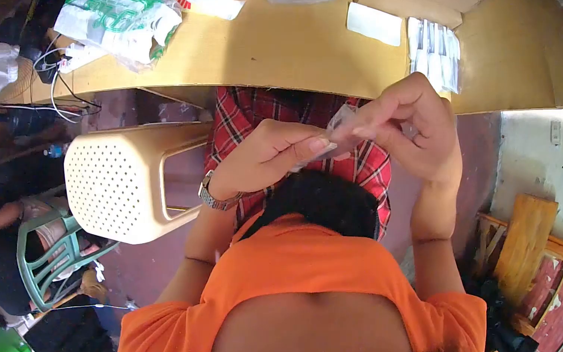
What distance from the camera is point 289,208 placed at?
0.43 meters

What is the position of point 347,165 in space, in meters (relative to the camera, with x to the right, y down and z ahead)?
(0.134, -0.021, 0.456)

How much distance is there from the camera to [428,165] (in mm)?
150

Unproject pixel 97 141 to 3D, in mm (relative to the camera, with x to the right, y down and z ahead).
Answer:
(-428, -74, 403)

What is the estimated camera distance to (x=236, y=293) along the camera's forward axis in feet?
0.64

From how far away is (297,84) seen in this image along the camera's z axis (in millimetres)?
423

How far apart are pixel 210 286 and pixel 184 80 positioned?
1.329ft

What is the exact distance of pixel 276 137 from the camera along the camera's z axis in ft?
0.67

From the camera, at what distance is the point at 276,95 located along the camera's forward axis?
1.967 ft

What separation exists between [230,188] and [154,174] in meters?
0.30

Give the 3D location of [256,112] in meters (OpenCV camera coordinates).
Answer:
(-0.062, -0.159, 0.553)

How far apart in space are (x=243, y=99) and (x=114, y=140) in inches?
12.71

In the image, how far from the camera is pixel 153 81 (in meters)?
0.42

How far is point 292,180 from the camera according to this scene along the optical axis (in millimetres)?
458

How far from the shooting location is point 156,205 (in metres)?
0.46
